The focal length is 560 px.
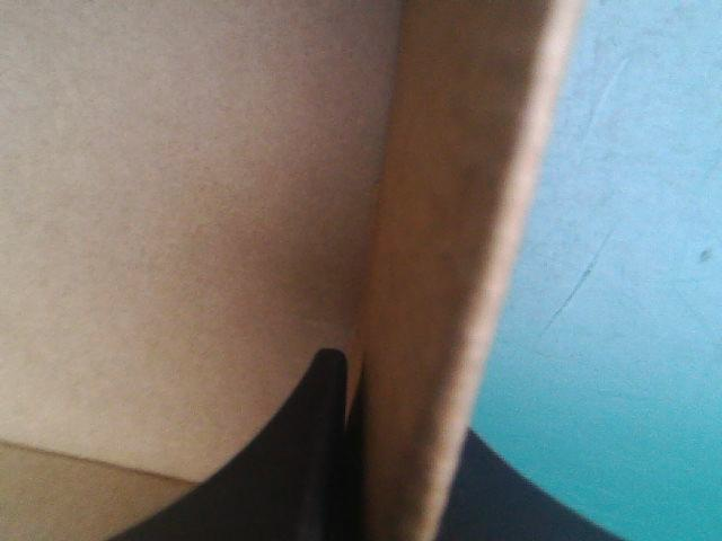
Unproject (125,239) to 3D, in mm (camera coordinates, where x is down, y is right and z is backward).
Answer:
(-2, -75, -180)

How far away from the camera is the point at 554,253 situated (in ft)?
0.595

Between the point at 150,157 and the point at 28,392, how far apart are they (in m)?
0.095

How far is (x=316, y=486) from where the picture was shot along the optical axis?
0.071 m

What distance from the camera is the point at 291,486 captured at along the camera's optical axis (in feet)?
0.230

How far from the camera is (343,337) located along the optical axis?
0.608 ft

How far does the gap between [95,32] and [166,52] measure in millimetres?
21

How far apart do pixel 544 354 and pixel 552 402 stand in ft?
0.061

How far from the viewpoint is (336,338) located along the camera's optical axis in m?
0.186

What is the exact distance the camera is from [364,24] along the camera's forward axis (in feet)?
0.534

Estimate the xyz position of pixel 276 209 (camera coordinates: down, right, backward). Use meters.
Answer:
(-0.011, -0.026, -0.177)

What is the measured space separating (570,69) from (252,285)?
0.390 ft

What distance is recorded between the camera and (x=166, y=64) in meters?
0.167

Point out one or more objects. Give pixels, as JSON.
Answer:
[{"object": "cover", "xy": [440, 248]}]

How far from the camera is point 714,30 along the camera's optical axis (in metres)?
0.163
